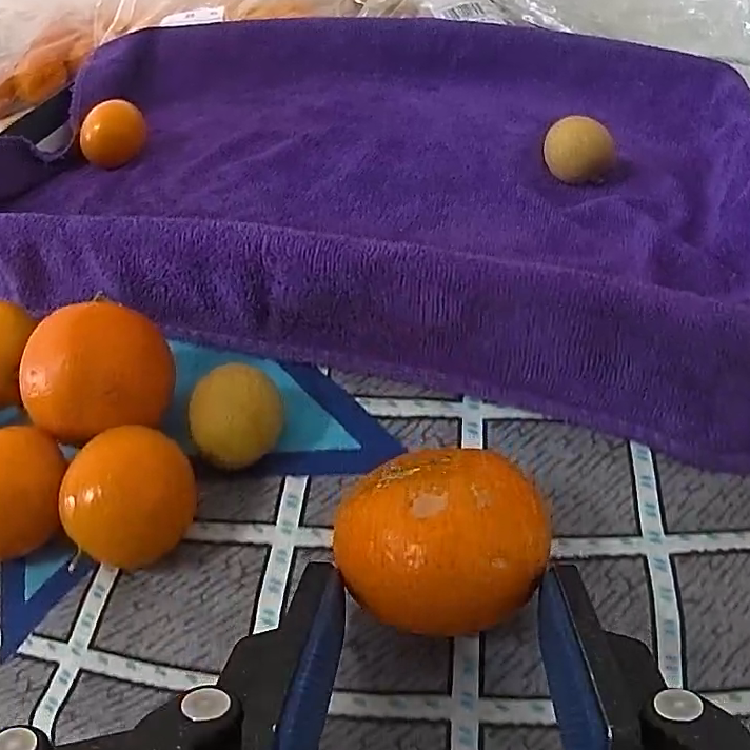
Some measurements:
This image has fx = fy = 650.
Prompt: Of the small yellow round fruit at x=232, y=406 or the big scuffed orange at x=442, y=538, which one would someone be wrong to call the one on the left in this photo?
Response: The big scuffed orange

Prompt: If the image were flipped top-to-bottom, would the big scuffed orange at x=442, y=538 lie to the right or left of the small yellow round fruit at x=232, y=406?
Response: Right

